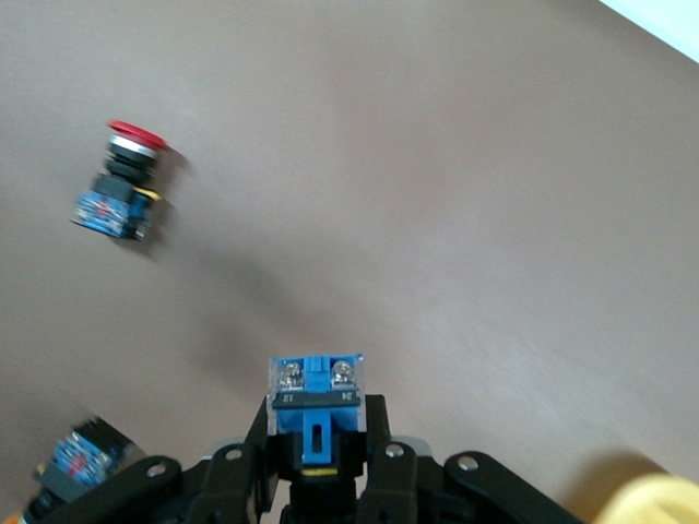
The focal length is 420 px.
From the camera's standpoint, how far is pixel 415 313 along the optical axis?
0.293 meters

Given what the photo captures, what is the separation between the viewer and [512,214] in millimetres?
294

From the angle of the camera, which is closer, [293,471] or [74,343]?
[293,471]

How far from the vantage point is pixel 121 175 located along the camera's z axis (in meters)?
0.282

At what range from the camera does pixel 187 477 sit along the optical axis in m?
0.114

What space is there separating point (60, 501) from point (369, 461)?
26.0 centimetres

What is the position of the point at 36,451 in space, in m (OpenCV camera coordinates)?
(-0.224, 0.133, 0.297)

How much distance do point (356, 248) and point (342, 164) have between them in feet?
0.201

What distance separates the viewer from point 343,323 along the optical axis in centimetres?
29.4

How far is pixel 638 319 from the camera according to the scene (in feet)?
0.934

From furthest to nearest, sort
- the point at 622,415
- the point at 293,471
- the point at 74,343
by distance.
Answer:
the point at 74,343 > the point at 622,415 > the point at 293,471

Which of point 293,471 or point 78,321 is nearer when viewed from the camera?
point 293,471

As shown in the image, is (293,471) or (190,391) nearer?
(293,471)

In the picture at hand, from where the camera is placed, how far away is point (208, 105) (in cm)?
31.1

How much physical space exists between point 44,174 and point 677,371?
1.545 ft

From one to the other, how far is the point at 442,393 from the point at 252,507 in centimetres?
20.5

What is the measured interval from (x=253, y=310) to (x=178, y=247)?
0.072 m

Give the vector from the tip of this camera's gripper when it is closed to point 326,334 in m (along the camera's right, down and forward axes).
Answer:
(-0.007, -0.010, 0.131)

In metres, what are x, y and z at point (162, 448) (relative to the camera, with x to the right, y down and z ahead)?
(-0.133, 0.129, 0.294)

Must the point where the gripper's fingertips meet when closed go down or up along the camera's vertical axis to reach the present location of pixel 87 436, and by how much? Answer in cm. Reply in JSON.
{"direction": "down", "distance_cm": 5.3}

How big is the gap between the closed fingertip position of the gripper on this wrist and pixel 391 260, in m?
0.151

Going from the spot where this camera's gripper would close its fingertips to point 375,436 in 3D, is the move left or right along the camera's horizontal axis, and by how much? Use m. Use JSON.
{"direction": "right", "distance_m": 0.018}

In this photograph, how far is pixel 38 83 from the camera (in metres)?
0.318

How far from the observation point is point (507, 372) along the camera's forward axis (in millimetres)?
286

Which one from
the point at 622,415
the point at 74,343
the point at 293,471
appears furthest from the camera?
the point at 74,343

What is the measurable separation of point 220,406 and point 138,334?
7.8 cm

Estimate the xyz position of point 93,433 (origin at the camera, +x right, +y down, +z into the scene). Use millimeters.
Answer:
(-173, 114, 279)
